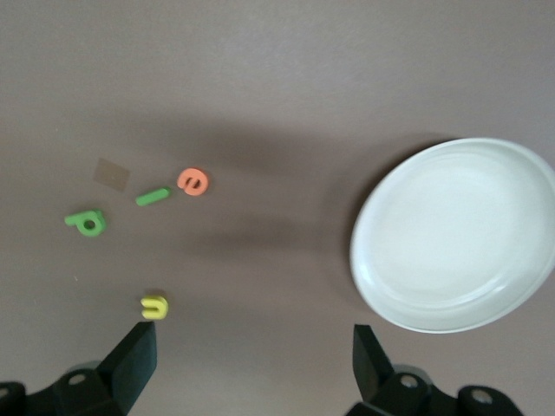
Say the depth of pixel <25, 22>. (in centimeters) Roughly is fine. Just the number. 27
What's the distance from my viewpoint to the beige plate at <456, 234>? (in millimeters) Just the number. 329
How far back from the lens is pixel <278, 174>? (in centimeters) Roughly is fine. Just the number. 31
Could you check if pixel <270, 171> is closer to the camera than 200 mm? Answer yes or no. no
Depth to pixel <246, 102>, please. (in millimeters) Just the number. 291
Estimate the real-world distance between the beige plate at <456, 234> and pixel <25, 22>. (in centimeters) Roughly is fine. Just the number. 42
